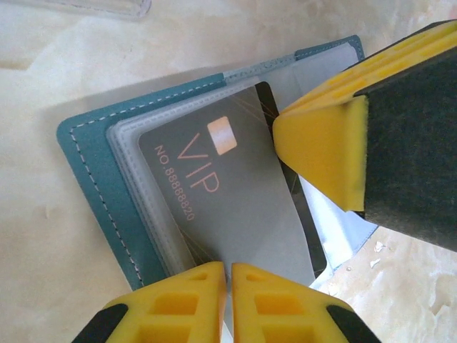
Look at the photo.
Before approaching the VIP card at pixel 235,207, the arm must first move 0 cm right and 2 cm up.
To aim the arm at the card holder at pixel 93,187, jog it 4 cm left and 3 cm up.
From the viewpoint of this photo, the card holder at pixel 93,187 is 8 cm away.
